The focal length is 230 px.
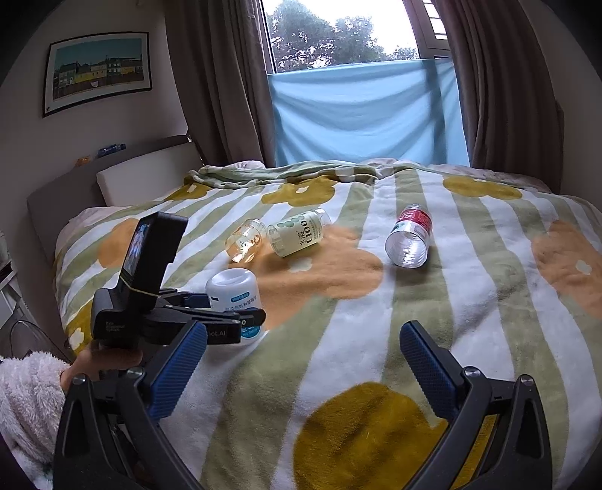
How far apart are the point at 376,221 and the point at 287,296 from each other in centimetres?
26.1

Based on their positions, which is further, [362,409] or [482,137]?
[482,137]

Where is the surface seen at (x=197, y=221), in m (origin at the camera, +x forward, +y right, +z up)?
(0.650, -0.315, 0.112)

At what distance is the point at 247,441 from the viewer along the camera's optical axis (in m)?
0.148

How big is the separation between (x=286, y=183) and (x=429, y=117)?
817mm

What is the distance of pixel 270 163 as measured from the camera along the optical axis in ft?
3.976

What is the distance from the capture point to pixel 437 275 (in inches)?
11.11

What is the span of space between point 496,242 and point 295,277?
361mm

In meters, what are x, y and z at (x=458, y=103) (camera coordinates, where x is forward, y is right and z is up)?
(0.754, 0.784, 0.770)

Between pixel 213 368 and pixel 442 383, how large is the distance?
0.220 m

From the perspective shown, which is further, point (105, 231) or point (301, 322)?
point (105, 231)

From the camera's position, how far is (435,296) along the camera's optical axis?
24.3 cm

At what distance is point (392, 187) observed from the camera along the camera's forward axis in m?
0.583

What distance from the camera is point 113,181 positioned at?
2.484 ft

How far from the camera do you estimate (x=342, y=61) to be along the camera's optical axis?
898 mm

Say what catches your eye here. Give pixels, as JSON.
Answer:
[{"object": "fluffy sleeve", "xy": [26, 392]}]

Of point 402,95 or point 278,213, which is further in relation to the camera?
point 402,95

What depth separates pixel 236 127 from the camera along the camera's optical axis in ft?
3.419
